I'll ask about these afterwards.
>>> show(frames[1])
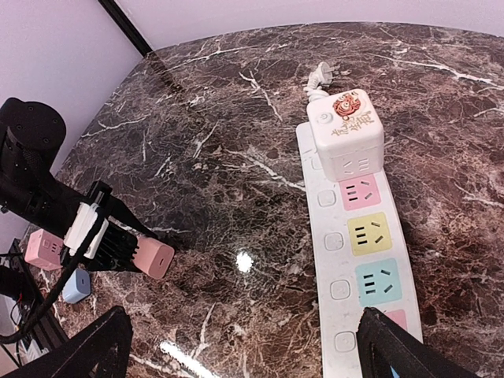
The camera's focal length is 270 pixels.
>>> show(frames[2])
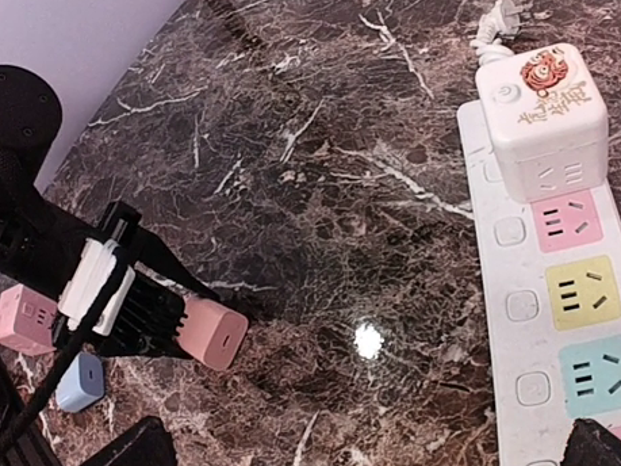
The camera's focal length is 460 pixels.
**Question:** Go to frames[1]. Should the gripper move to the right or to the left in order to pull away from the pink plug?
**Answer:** right

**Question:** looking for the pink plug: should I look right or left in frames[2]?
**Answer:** left

